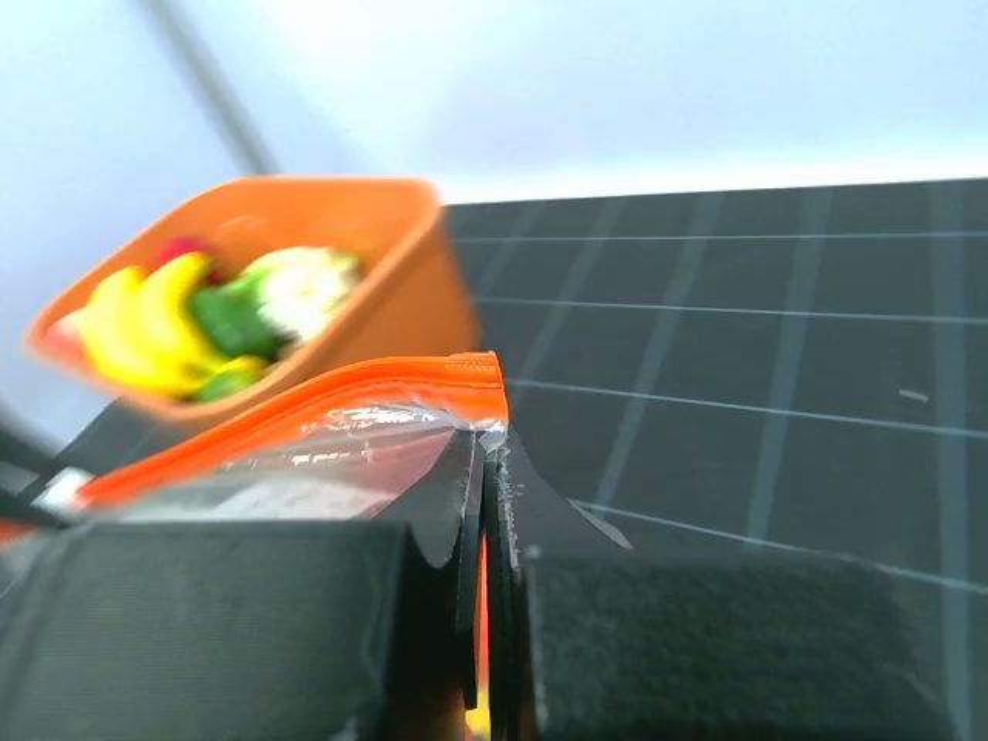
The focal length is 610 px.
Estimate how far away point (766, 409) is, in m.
0.446
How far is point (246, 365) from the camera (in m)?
0.497
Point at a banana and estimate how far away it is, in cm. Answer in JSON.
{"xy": [173, 332], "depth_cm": 48.7}
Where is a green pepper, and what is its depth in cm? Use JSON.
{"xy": [224, 312], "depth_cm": 53.6}
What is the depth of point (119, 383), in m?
0.448
